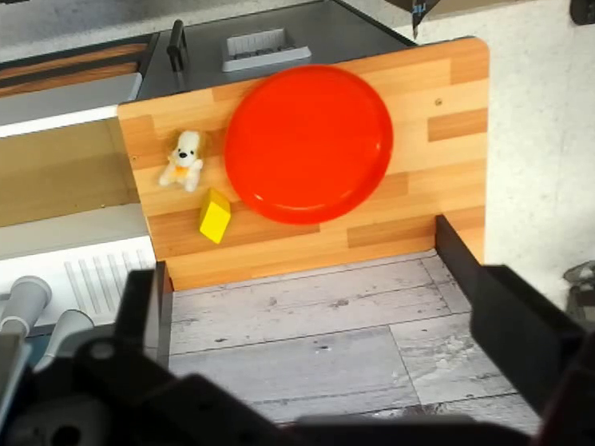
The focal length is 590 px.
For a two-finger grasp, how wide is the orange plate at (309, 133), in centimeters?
17.7 centimeters
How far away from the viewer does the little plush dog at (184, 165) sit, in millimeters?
632 millimeters
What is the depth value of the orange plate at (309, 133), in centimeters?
63.3 centimeters
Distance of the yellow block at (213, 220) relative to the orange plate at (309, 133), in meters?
0.139 meters
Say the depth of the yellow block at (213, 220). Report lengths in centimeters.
63.8 centimeters
